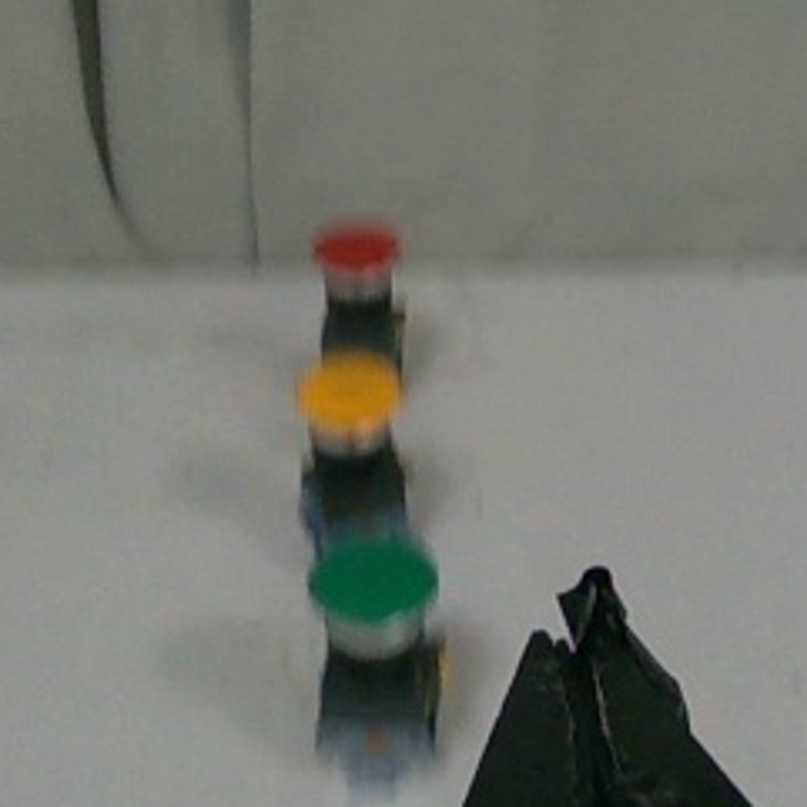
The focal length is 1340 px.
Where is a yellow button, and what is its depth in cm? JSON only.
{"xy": [353, 390], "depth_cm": 47.4}
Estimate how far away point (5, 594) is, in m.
0.49
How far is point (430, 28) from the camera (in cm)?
60.6
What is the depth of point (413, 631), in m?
0.38
